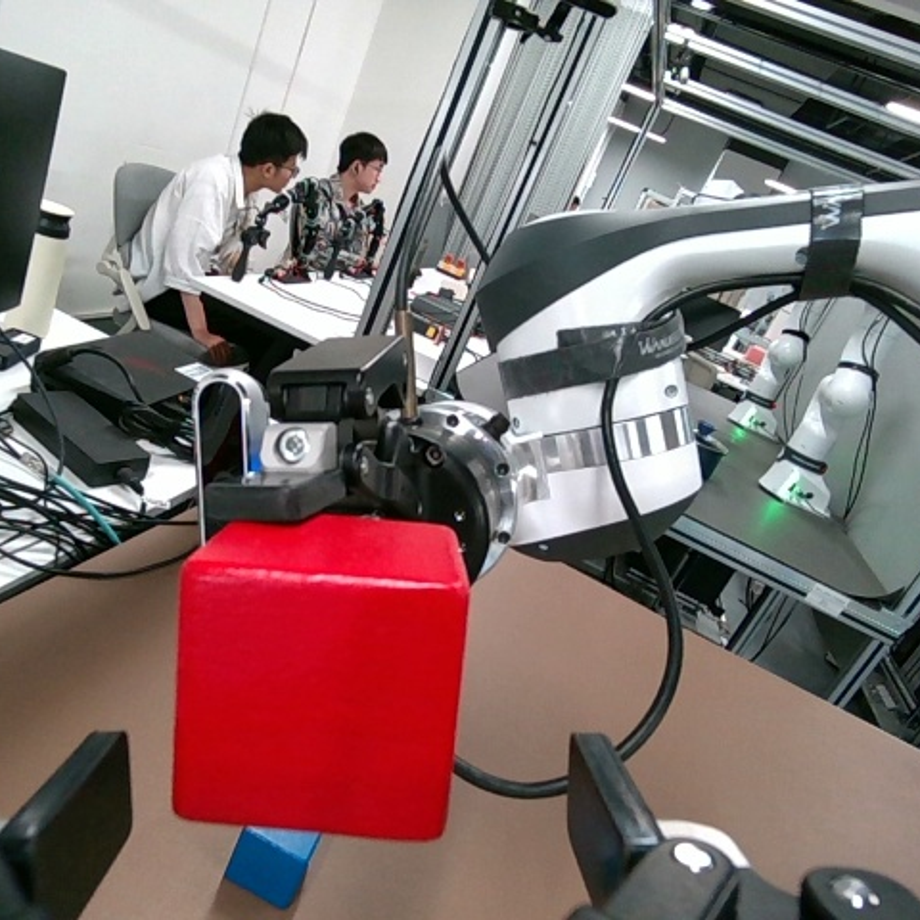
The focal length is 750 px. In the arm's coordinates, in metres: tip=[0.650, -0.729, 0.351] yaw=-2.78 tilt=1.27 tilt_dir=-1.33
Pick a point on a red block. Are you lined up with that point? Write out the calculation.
Red block: at (321, 671)
Going straight down, the gripper lands: below the image
Gap right in the image ≈ -0.009 m
Gap up in the image ≈ 0.025 m
Image right, in the arm's axes = (cos(yaw), sin(yaw)) = (cos(-2.78), sin(-2.78)) = (-0.935, -0.354)
Image up, in the arm's axes = (-sin(yaw), cos(yaw)) = (0.354, -0.935)
Move = gap right · image right + gap up · image up = -0.009 · (-0.935, -0.354) + 0.025 · (0.354, -0.935) = (0.017, -0.020) m
Target = tip + move = (0.650, -0.729) + (0.017, -0.020) = (0.667, -0.749) m
Distance to move = √(0.017² + (-0.020)²) = 0.026 m
Lined up (within 0.02 m)? 0.026 ≥ 0.02, so no
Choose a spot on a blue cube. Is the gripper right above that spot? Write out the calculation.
Blue cube: at (273, 863)
Going straight down, the gripper lands: below the image
Gap right in the image ≈ 0.045 m
Gap up in the image ≈ 0.224 m
Image right, in the arm's axes = (cos(yaw), sin(yaw)) = (cos(-2.78), sin(-2.78)) = (-0.935, -0.354)
Image up, in the arm's axes = (-sin(yaw), cos(yaw)) = (0.354, -0.935)
Move = gap right · image right + gap up · image up = 0.045 · (-0.935, -0.354) + 0.224 · (0.354, -0.935) = (0.037, -0.225) m
Target = tip + move = (0.650, -0.729) + (0.037, -0.225) = (0.687, -0.954) m
Distance to move = √(0.037² + (-0.225)²) = 0.228 m
Lined up (within 0.02 m)? 0.228 ≥ 0.02, so no
